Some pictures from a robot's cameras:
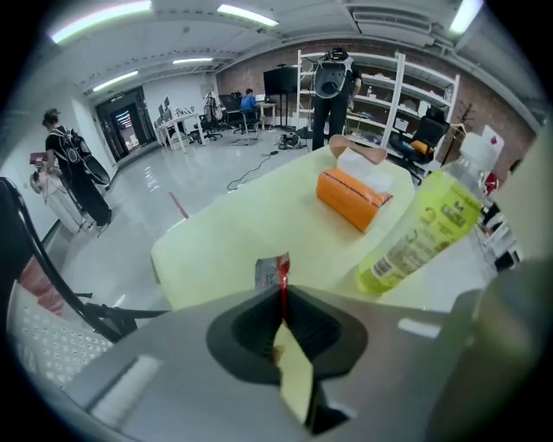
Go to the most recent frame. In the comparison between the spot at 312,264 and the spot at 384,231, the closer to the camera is the spot at 312,264.
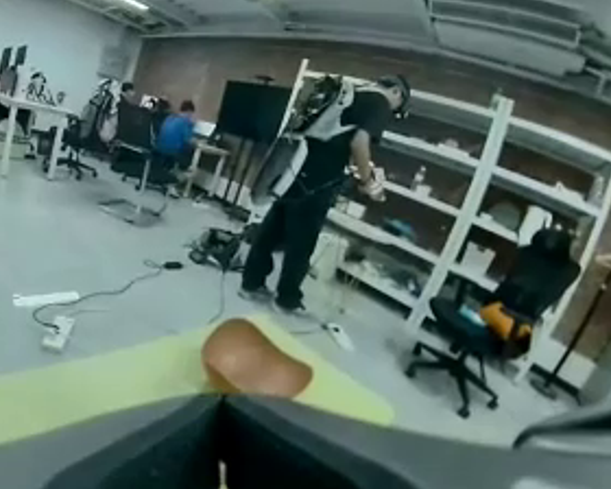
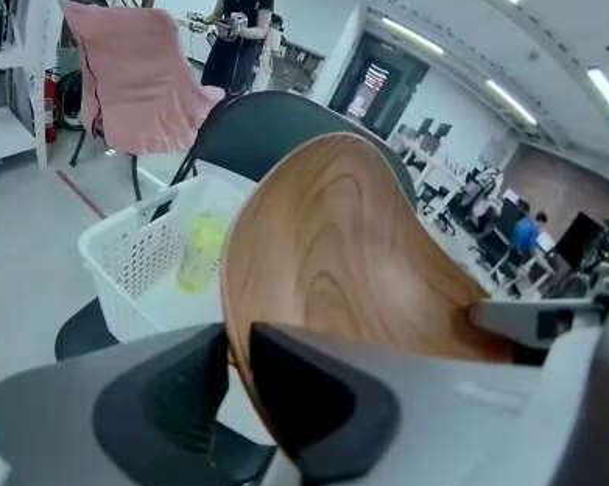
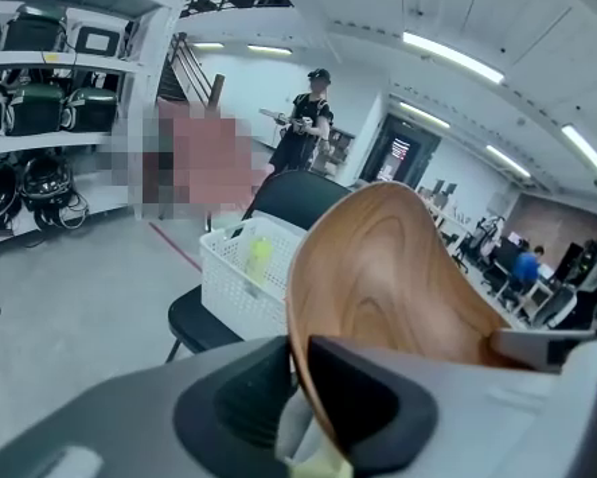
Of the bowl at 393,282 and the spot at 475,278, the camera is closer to the bowl at 393,282.
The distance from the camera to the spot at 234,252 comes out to 56 cm.
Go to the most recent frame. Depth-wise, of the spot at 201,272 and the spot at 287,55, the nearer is the spot at 201,272.
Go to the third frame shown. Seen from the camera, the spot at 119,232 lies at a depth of 21 cm.
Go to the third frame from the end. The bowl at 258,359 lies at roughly 73 cm from the camera.
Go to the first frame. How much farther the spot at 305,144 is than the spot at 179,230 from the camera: 190 cm.
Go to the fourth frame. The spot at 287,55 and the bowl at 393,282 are 540 cm apart.
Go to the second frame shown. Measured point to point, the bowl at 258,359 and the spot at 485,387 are 183 cm apart.
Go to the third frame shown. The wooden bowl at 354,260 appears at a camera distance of 20 cm.
